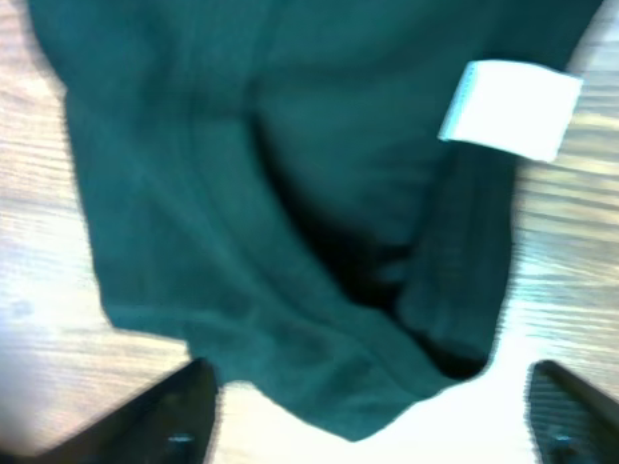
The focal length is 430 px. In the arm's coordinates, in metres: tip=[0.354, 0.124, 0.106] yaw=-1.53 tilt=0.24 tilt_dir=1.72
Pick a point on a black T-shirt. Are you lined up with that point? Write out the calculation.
Black T-shirt: at (300, 231)
Going straight down, the gripper lands at: (430, 202)
Error right in the image: about -0.060 m
Error up in the image: about -0.021 m
Image right, in the arm's axes = (cos(yaw), sin(yaw)) = (cos(-1.53), sin(-1.53)) = (0.041, -0.999)
Image up, in the arm's axes = (-sin(yaw), cos(yaw)) = (0.999, 0.041)
Move = error right * image right + error up * image up = -0.060 * (0.041, -0.999) + (-0.021) * (0.999, 0.041) = (-0.023, 0.059) m
Target = tip + move = (0.354, 0.124) + (-0.023, 0.059) = (0.331, 0.183) m
Distance to move = sqrt((-0.023)^2 + 0.059^2) = 0.063 m
Lined up (within 0.02 m)? 0.063 >= 0.02, so no
